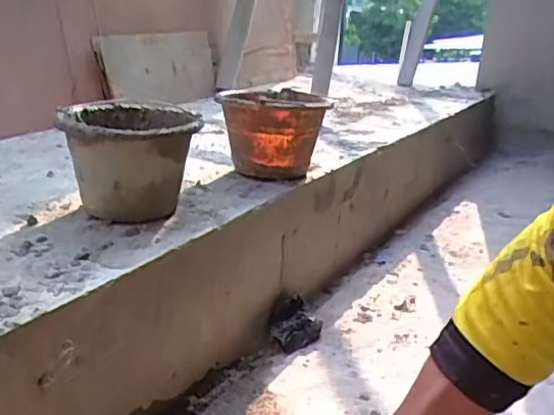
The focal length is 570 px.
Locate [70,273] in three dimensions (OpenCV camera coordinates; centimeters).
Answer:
(-27.9, 9.0, 77.2)

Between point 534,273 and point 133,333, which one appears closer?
point 534,273

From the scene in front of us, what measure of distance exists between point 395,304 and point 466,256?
0.358m

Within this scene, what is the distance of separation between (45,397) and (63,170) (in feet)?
1.964

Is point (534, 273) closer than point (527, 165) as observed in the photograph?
Yes

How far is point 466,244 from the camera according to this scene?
1576 millimetres

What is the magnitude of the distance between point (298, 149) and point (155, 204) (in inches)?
13.05

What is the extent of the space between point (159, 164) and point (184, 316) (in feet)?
0.814

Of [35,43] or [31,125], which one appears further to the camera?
[31,125]

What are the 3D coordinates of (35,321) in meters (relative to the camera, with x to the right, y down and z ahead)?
(-0.275, 0.130, 0.648)

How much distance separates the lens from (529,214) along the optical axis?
76.27 inches

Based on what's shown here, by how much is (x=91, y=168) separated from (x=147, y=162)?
3.90 inches

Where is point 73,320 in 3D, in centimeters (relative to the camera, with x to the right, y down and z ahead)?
(-24.7, 13.8, 69.3)

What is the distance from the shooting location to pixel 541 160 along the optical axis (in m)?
2.195

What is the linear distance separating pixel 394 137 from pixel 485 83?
3.413 ft

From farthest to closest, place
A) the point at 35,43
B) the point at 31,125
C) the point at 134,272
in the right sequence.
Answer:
the point at 31,125 → the point at 35,43 → the point at 134,272

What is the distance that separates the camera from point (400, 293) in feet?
4.225

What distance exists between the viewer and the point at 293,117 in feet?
3.598

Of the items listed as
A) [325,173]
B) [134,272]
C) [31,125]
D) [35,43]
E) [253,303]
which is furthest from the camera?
[31,125]

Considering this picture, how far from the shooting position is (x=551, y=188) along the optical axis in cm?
214.0

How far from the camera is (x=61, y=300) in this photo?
0.704 m

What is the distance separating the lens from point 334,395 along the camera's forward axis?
961mm

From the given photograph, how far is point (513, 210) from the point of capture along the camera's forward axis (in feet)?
6.176
